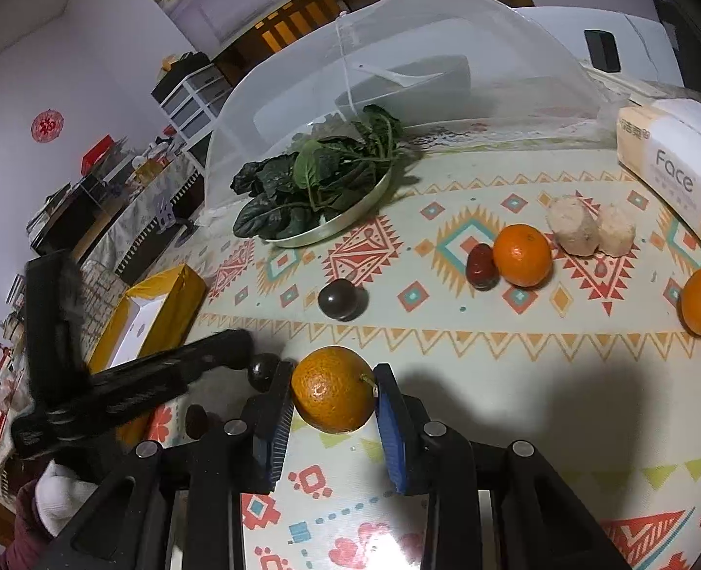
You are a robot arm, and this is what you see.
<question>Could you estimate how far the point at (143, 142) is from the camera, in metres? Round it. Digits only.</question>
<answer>1.55</answer>
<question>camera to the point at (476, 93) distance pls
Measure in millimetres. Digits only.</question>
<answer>245</answer>
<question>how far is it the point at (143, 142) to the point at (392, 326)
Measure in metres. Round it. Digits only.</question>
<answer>2.25</answer>
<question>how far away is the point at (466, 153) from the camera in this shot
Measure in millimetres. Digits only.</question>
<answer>278</answer>
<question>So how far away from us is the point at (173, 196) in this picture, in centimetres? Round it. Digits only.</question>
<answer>138</answer>
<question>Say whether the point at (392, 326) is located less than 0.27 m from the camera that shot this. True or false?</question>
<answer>true</answer>
